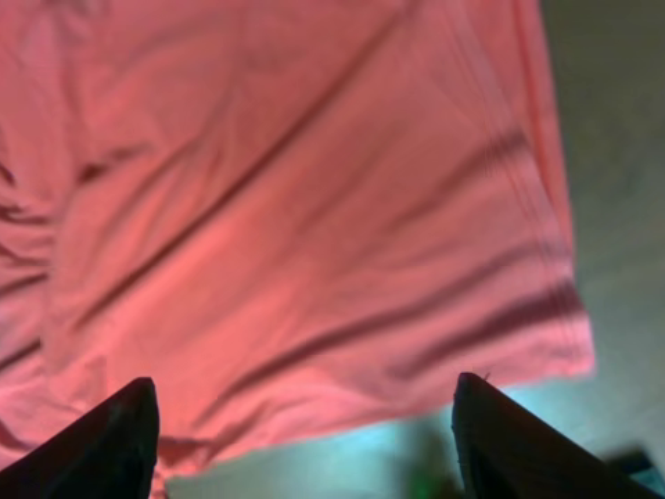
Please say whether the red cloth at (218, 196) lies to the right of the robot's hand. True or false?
False.
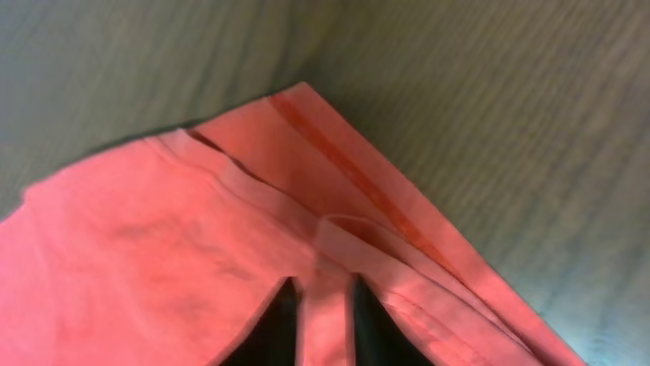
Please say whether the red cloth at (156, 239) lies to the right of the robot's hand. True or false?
False.
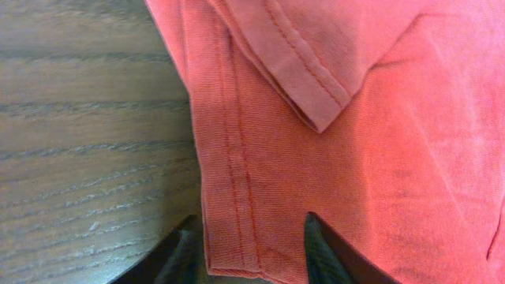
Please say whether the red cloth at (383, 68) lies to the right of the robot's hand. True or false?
True.
